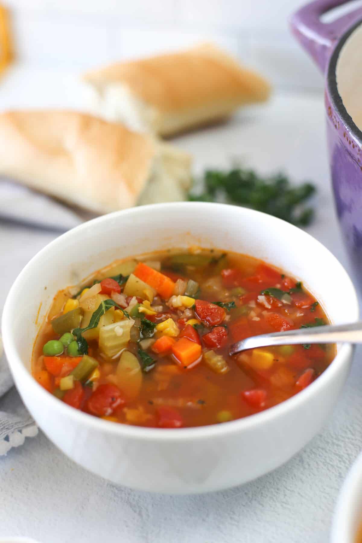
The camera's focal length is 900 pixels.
Q1. How wide must the gripper open to fit around the diced tomato seen at (106, 400)?
A1. About 0.6 in.

Q2. Now determine: the green herb garnish seen at (259, 194) or the diced carrot seen at (155, 279), which is farther from the camera?
A2. The green herb garnish.

Q3. will need to grip the crusty bread roll seen at (174, 89), how wide is it
A3. About 2.3 in.

Q4. What's the real length of the vegetable soup seen at (178, 340), longest dimension?
A4. About 4.8 in.

Q5. camera to the crusty bread roll seen at (174, 89) distance pls
A5. About 25.4 in.

Q6. What's the camera's distance to the vegetable soup seen at (178, 340)?
A6. About 14.8 in.

